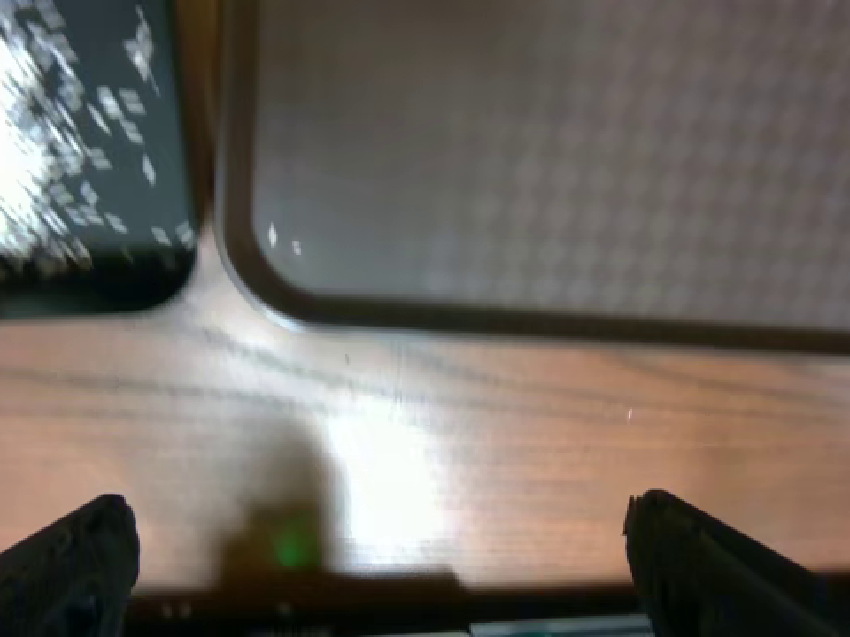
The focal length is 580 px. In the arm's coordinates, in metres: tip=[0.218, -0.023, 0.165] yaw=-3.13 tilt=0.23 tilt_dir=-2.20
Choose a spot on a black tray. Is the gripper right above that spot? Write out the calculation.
Black tray: at (583, 168)
Where the gripper would land: (324, 288)
Error right in the picture ≈ 0.119 m
Error up in the picture ≈ 0.054 m
Picture right, in the arm's axes = (cos(yaw), sin(yaw)) = (cos(-3.13), sin(-3.13)) = (-1.000, -0.012)
Picture up, in the arm's axes = (-sin(yaw), cos(yaw)) = (0.012, -1.000)
Move = error right × picture right + error up × picture up = 0.119 × (-1.000, -0.012) + 0.054 × (0.012, -1.000) = (-0.118, -0.055) m
New position = tip + move = (0.218, -0.023) + (-0.118, -0.055) = (0.100, -0.078) m
Distance to move = √((-0.118)² + (-0.055)²) = 0.130 m
Lined up (within 0.02 m)? 0.130 ≥ 0.02, so no
